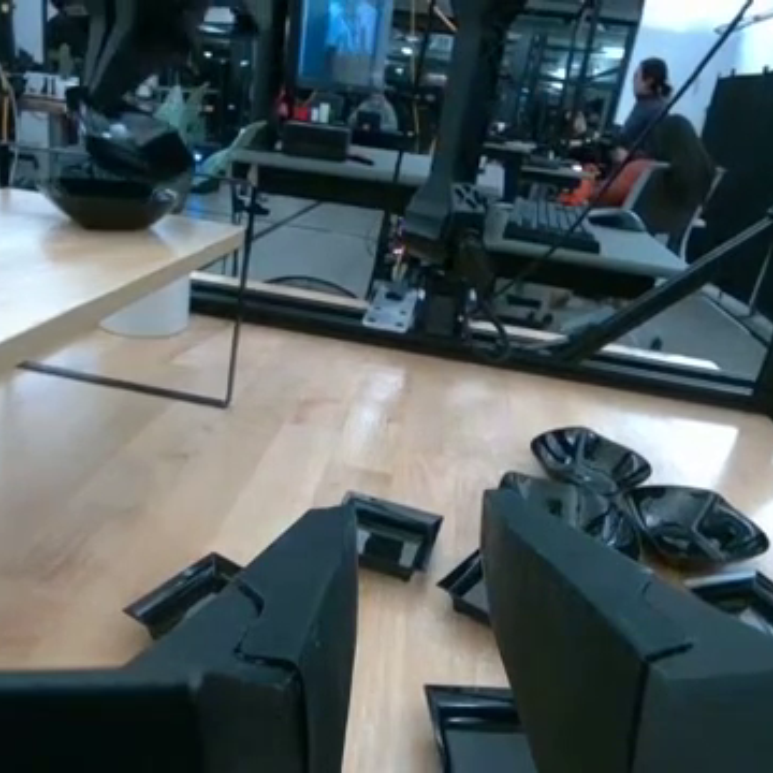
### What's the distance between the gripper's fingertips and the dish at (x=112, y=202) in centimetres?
35.7

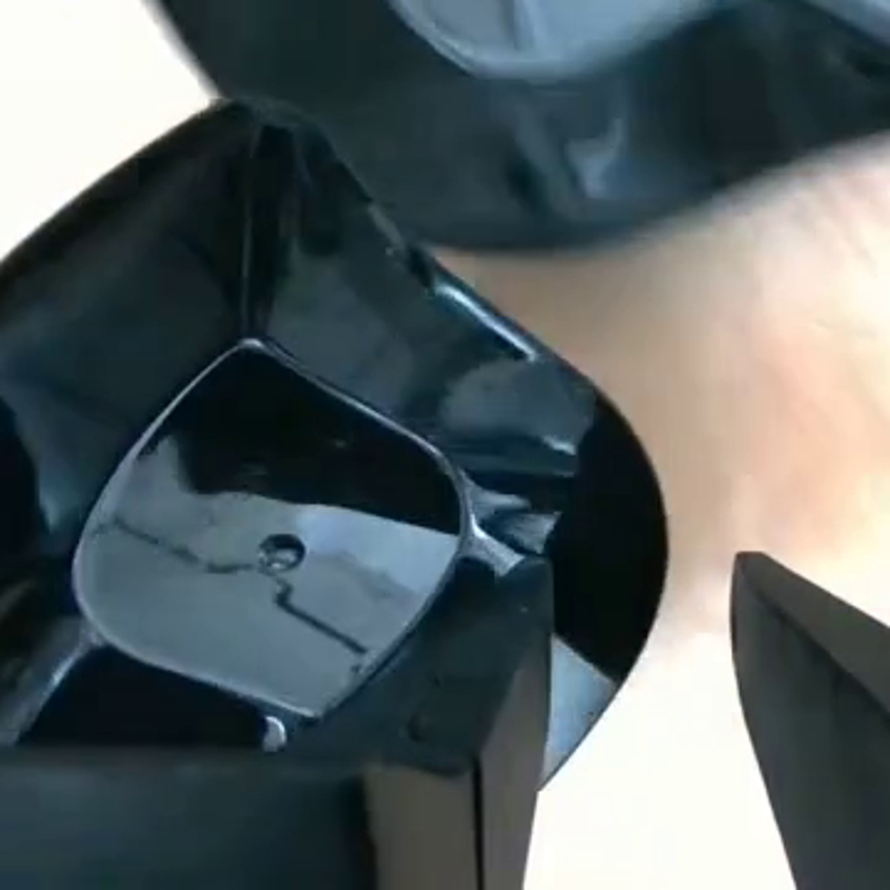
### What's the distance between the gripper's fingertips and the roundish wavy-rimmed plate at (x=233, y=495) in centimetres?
5.6

